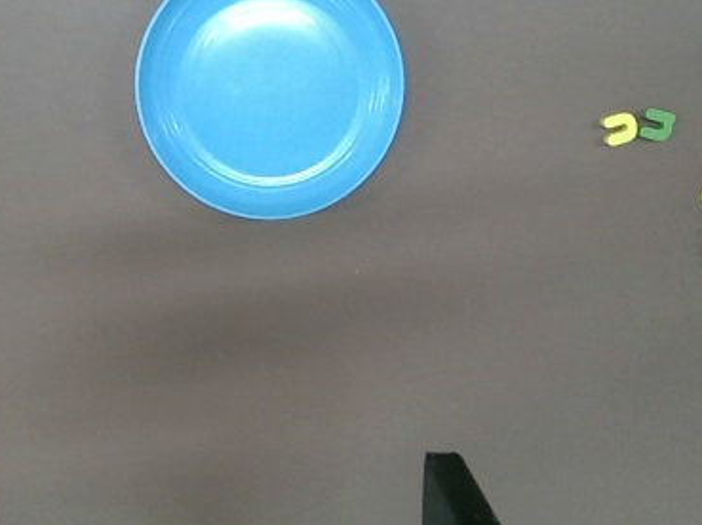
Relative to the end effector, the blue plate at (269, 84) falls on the right.
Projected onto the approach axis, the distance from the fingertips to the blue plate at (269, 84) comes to 40.7 cm.
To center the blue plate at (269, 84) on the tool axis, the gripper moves 2.0 cm right and 10.8 cm up.
